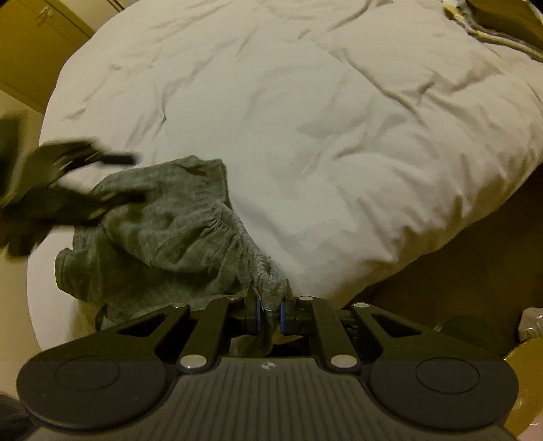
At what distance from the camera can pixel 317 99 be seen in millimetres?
301

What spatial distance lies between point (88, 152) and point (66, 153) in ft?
0.092

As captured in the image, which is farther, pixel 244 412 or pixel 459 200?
pixel 459 200

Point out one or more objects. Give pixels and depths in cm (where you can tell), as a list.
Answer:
- grey garment (162, 237)
- white duvet (339, 136): 28.4 cm

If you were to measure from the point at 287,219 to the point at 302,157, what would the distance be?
0.259 ft

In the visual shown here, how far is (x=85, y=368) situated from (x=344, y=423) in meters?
0.061

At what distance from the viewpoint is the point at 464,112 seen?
0.773ft

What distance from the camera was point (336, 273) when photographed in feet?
0.875

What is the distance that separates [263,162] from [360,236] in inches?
5.90

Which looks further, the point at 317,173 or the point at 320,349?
the point at 317,173

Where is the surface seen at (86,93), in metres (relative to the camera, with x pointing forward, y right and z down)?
(0.538, -0.569, -0.424)

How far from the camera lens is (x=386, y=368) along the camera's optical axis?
0.049 meters

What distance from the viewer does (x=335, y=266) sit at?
26.6 cm

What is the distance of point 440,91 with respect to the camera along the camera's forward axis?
0.242 m

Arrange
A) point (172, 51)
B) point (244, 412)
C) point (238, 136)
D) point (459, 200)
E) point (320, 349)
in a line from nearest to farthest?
point (244, 412), point (320, 349), point (459, 200), point (238, 136), point (172, 51)

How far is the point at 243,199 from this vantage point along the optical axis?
0.310m

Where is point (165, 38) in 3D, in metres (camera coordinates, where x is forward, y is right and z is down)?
(0.475, -0.272, -0.503)

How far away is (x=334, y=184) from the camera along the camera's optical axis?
0.283 meters
